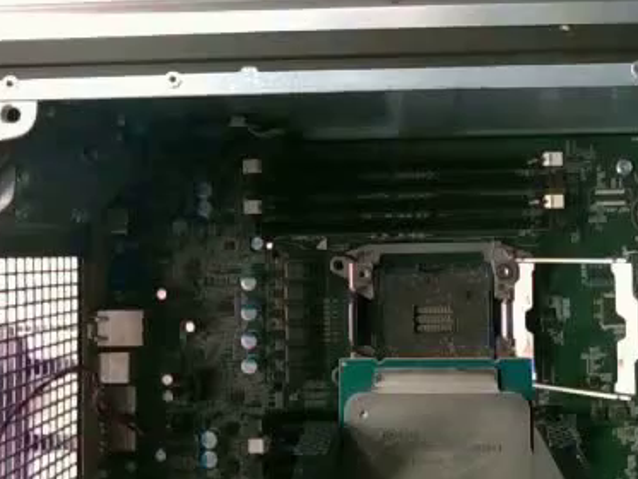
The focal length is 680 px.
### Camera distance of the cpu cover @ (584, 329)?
Its depth is about 33.1cm.

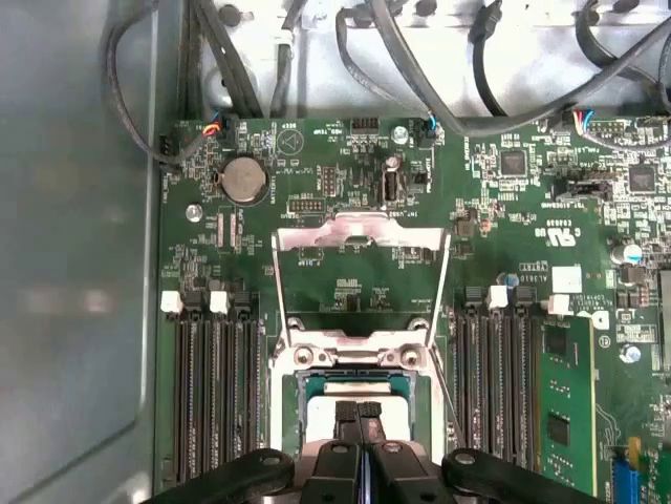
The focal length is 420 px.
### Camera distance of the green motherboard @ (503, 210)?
Its depth is about 18.7cm.

